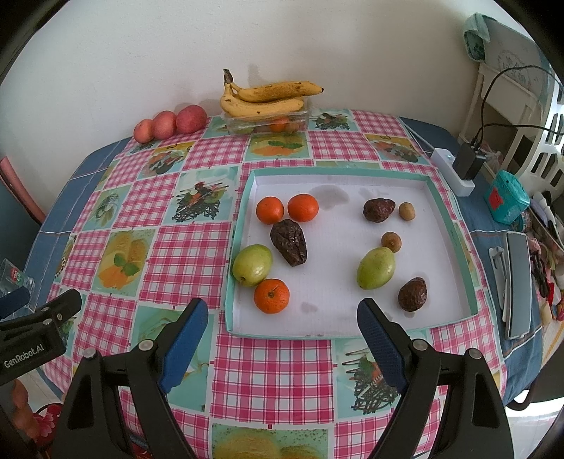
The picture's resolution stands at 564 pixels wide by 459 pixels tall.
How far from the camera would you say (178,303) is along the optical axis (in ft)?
0.772

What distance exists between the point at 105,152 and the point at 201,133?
0.411 m

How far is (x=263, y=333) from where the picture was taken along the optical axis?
21.2 centimetres

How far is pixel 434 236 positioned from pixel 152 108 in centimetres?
74.3

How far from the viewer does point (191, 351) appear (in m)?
0.083

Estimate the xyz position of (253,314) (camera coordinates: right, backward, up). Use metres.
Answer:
(-0.029, -0.223, -0.077)

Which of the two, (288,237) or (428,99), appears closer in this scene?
(288,237)

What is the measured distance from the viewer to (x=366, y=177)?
0.303 metres

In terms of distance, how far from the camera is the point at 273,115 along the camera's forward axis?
35.6 cm

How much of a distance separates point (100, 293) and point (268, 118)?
421 millimetres

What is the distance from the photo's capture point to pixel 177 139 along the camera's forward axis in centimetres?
45.0

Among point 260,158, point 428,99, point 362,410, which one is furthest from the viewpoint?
point 428,99

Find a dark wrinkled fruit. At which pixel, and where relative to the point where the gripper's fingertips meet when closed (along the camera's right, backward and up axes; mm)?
(289, 242), offset (8, -109, 37)

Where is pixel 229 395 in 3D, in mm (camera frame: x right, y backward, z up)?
(-52, -174, -154)

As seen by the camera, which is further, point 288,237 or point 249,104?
point 249,104

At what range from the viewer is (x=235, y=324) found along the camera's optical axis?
0.214 m

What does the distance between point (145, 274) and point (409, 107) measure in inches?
27.94

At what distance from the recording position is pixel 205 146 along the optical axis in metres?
0.402

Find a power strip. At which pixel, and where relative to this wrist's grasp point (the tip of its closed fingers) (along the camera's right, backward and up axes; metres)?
(451,173), offset (0.326, -0.176, 0.169)
